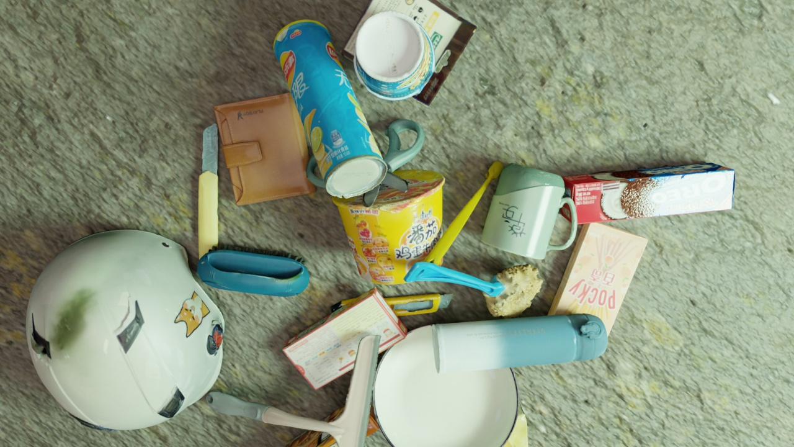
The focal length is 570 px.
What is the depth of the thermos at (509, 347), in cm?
73.7
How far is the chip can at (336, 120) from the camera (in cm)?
64.4
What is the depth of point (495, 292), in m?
0.67
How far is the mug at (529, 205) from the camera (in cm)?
71.8
